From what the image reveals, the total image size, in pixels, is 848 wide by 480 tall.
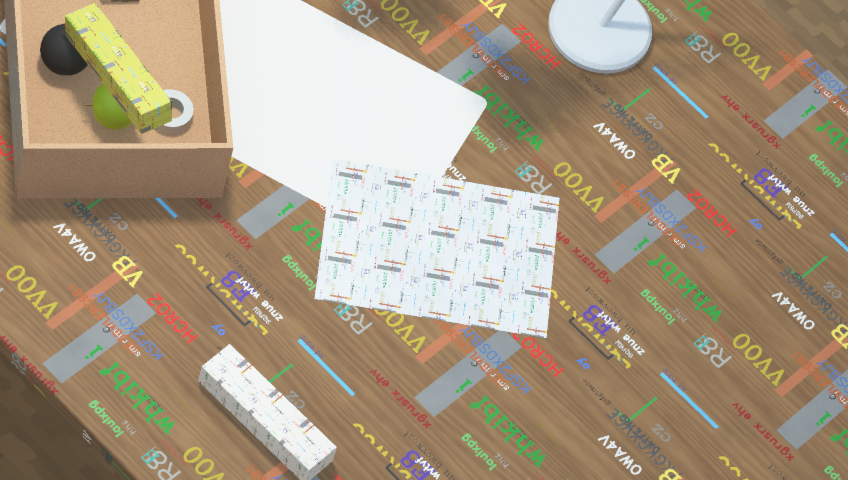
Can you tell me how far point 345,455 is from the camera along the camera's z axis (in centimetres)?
461.0

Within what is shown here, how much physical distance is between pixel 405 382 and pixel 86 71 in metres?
0.587

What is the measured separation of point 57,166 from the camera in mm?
4658

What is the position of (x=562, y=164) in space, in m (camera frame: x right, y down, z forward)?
(0.180, -0.098, 4.879)

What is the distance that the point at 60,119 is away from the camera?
4781mm

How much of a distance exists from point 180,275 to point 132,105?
22.3 cm

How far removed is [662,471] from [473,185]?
45.7cm

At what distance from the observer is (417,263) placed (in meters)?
4.766

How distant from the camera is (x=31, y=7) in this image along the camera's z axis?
4859 mm

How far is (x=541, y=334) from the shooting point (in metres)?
4.744

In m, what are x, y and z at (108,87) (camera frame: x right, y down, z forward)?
(-0.394, -0.191, 4.704)

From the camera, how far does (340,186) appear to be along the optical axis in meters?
4.804

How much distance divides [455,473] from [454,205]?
1.261 feet

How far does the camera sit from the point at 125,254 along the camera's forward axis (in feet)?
15.424
